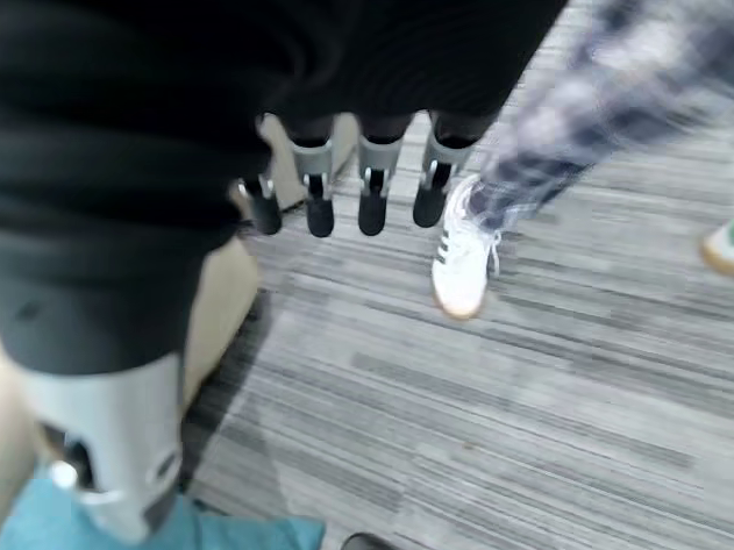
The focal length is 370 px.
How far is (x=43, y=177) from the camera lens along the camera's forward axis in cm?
4.5

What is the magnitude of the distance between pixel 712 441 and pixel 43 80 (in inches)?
28.46

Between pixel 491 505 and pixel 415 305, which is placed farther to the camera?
pixel 415 305

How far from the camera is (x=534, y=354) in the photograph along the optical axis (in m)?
0.59

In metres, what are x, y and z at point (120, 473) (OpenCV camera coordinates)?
(-0.046, 0.037, 0.065)

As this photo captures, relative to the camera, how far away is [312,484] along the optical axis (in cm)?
52.1

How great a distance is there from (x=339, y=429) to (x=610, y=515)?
0.37m

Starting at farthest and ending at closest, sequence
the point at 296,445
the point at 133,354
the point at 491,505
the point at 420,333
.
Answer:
the point at 420,333 → the point at 296,445 → the point at 491,505 → the point at 133,354

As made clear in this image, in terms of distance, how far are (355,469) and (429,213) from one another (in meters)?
0.47

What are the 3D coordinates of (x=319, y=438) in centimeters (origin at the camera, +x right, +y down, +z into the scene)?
(-7.4, 25.4, 55.4)

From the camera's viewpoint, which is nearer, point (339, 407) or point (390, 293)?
point (339, 407)

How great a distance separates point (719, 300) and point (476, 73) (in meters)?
0.76

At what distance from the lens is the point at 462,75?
2.92 inches

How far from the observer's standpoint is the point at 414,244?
731 mm

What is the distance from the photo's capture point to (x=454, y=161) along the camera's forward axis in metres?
0.13

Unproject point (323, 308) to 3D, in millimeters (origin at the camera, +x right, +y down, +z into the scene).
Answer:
(-81, 64, 681)

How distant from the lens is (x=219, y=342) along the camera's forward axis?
1.939 ft

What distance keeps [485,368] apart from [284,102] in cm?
57.7

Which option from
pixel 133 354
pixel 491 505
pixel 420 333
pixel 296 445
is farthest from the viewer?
pixel 420 333

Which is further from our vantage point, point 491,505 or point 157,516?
point 491,505

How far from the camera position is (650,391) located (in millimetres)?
542

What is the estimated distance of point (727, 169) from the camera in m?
0.73

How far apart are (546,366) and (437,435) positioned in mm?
200
